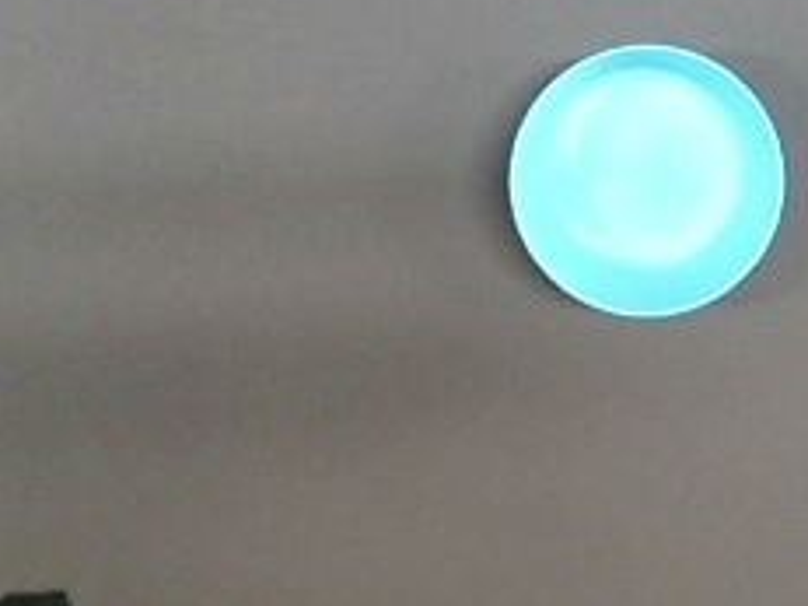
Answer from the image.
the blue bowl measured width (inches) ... 4.9
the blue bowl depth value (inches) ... 24.7
